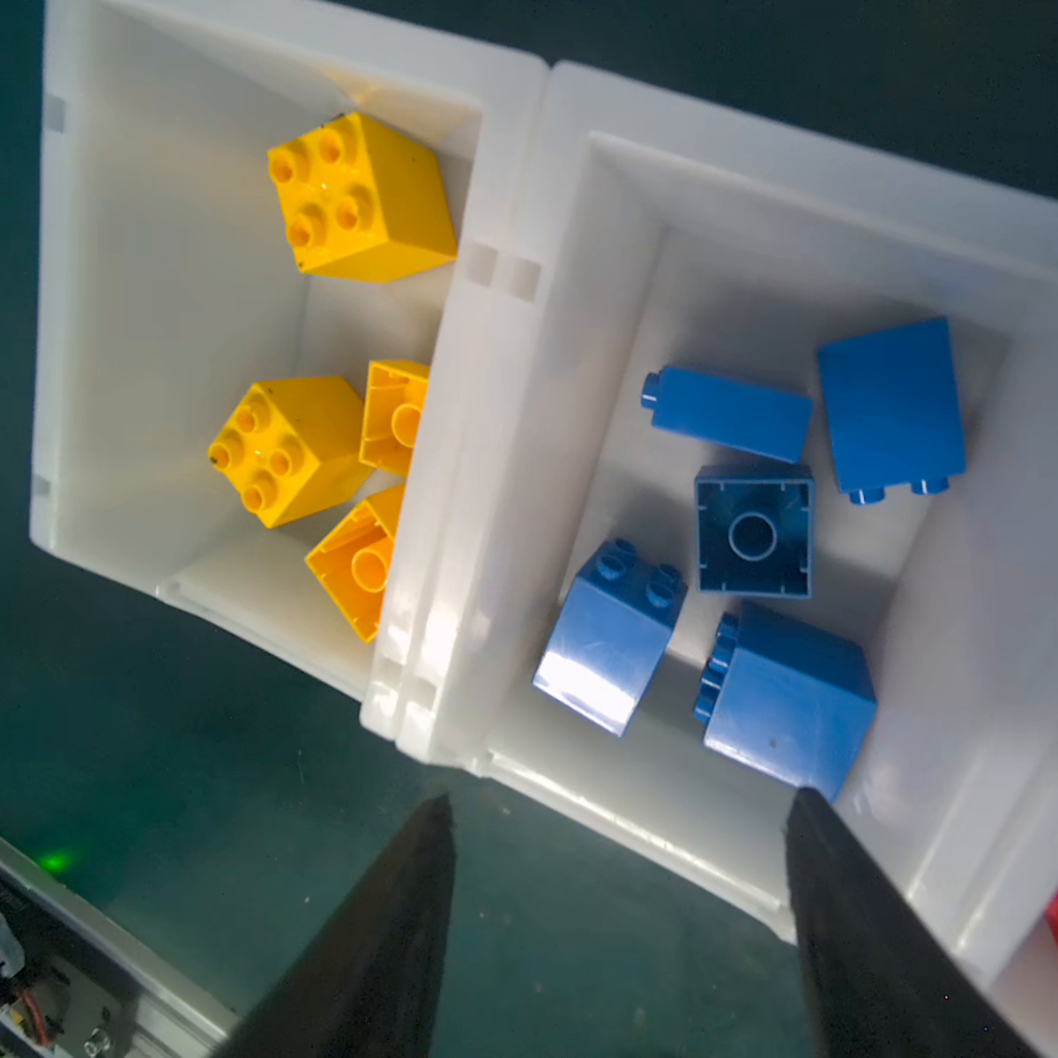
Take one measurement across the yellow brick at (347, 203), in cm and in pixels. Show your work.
Real size: about 4.4 cm
Opposite edges: (285, 220), (440, 178)
Size in the image = sqrt((440 - 285)^2 + (220 - 178)^2) = 161 px
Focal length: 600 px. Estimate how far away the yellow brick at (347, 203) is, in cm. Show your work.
Depth = focal length * real size / size in the image = 600 * 4.4 / 161 = 16.4 cm
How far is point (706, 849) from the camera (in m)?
0.170
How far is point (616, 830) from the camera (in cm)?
17.5
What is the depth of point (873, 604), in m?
0.183
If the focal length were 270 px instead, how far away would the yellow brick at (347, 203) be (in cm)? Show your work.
Depth = focal length * real size / size in the image = 270 * 4.4 / 161 = 7.4 cm
